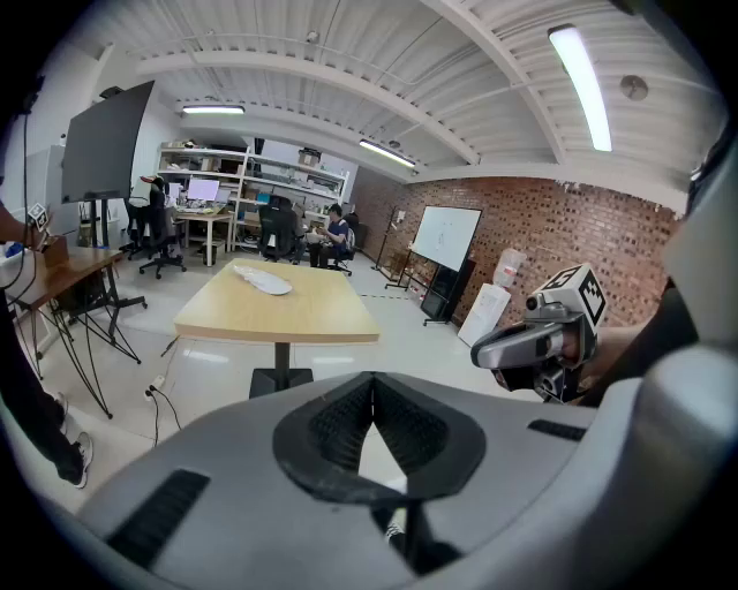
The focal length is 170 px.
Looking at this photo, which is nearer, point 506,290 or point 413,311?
point 506,290

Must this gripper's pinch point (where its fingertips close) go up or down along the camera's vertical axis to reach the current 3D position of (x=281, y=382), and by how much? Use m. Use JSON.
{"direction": "down", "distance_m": 0.463}

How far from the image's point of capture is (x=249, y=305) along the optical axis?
1.569ft

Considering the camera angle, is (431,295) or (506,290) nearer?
(506,290)

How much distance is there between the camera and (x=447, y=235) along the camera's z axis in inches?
97.95

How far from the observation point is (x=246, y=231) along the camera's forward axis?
333.4cm

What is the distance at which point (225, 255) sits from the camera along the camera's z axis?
2613mm

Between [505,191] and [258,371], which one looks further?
[505,191]

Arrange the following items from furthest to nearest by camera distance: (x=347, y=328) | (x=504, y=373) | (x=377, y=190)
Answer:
(x=377, y=190)
(x=347, y=328)
(x=504, y=373)

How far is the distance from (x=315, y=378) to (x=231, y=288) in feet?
2.889

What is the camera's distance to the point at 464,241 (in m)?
2.228

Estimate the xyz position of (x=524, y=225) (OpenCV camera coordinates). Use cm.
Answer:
(209.1, -88.0, 183.9)

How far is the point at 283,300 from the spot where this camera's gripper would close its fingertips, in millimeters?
559

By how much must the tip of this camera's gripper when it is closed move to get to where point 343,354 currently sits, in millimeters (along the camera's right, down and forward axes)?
(-250, 515, 1351)

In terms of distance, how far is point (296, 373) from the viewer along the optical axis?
1.079 meters

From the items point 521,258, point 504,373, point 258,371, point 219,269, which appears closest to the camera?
point 504,373

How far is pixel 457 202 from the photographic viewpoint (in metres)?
2.877

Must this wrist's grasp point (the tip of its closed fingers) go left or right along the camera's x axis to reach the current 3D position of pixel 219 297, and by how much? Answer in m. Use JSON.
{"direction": "left", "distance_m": 0.492}

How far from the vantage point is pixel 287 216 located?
81.71 inches

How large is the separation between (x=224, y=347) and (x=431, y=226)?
3179mm

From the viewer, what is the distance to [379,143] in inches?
126.15

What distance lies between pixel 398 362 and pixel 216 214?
3.195 metres

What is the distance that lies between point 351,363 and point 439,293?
6.061ft

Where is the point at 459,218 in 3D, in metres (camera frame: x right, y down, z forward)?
(1.315, -1.059, 2.312)

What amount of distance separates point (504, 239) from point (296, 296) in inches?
109.19

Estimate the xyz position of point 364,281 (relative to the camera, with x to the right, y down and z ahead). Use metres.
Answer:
(-0.114, -0.160, 3.464)

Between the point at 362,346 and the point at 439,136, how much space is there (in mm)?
3160
